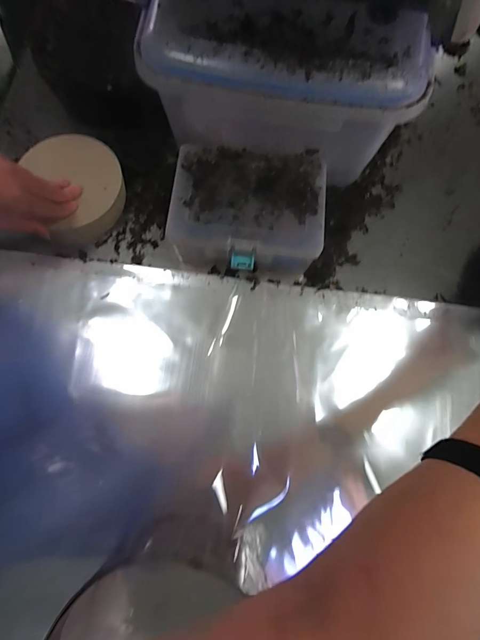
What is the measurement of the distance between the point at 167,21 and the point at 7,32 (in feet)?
3.129

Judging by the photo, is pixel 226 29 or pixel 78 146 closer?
pixel 226 29

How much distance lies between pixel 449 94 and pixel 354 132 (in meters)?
0.312

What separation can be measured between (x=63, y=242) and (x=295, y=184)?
0.304 meters

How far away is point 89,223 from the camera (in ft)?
1.332

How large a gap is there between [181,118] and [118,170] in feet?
0.409

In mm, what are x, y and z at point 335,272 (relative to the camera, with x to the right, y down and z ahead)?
(127, -63, 423)

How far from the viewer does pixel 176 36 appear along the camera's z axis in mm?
310

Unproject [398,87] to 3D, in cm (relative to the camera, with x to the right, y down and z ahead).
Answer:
(15.0, -21.9, 30.1)

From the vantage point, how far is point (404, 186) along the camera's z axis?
45.7 centimetres

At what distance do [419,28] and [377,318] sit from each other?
292 millimetres

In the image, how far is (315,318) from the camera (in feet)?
1.341

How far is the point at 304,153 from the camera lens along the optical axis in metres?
0.379

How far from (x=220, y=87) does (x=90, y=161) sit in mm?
209

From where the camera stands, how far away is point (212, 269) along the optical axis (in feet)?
1.384

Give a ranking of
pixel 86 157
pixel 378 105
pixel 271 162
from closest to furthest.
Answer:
pixel 378 105 < pixel 271 162 < pixel 86 157

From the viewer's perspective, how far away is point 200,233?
36.0 cm

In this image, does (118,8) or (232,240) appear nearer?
(232,240)

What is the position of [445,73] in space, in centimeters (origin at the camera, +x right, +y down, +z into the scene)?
(33.4, -40.1, 51.9)

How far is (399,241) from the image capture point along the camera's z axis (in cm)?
43.8

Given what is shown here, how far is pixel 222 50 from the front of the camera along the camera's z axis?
1.000 feet

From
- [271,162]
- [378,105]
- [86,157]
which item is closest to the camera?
[378,105]

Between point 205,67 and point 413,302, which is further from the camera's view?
point 413,302
